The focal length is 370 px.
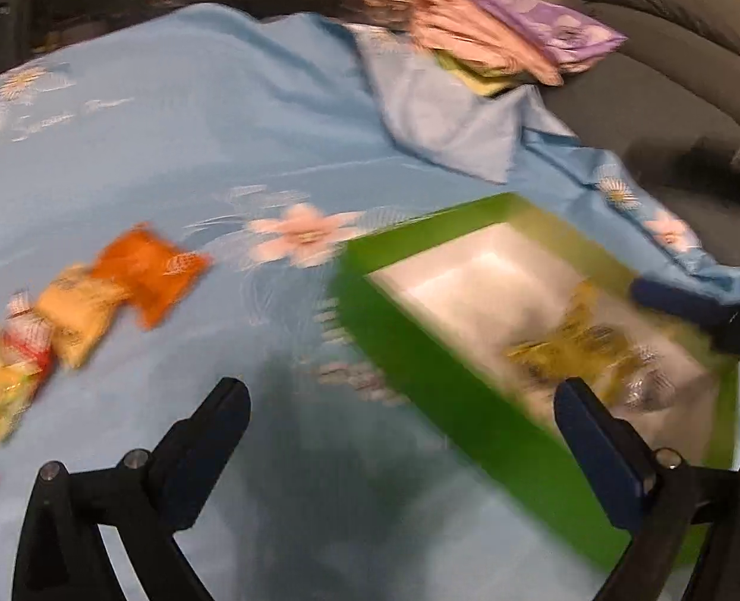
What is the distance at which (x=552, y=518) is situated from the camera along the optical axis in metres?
0.15

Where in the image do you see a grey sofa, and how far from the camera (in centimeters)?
[673,55], 44.9 centimeters

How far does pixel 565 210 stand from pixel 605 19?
595 millimetres

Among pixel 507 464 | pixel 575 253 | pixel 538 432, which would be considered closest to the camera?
pixel 538 432

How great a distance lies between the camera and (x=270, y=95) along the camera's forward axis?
0.43m

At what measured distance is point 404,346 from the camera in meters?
0.19

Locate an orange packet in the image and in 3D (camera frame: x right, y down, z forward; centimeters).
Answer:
(150,269), at (-16.2, -2.0, 23.4)

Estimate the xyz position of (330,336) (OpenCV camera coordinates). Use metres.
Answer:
(-0.027, 0.024, 0.248)

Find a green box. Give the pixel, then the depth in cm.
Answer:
(453, 418), 18.2 cm

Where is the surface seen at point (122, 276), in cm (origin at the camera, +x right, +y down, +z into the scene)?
(-18.0, -1.4, 22.0)

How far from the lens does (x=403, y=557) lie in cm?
15.0

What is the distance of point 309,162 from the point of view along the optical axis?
43.9cm

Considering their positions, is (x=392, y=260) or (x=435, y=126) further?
(x=435, y=126)

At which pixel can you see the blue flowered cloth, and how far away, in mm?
(198, 156), 396 mm

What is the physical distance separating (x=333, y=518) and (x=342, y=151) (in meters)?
0.45

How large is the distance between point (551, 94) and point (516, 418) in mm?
693

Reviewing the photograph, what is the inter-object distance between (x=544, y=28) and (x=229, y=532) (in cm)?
86.3

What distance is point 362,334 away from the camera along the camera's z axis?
0.22 meters

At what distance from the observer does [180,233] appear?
31.1 centimetres

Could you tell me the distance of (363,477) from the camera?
18.2 centimetres

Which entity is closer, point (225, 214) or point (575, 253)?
point (575, 253)
